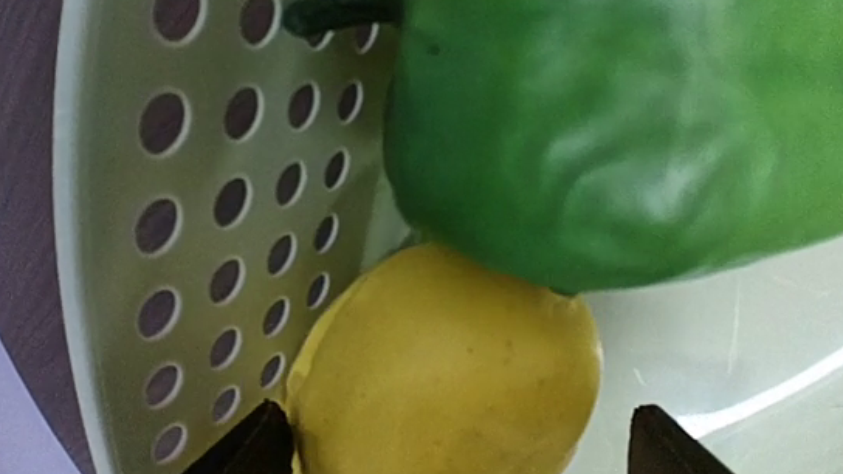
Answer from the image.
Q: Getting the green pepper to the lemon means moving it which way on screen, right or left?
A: left
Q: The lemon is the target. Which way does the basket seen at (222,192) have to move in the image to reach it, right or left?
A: right
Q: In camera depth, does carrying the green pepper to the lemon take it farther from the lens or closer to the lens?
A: farther
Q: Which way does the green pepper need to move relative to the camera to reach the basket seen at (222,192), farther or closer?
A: farther
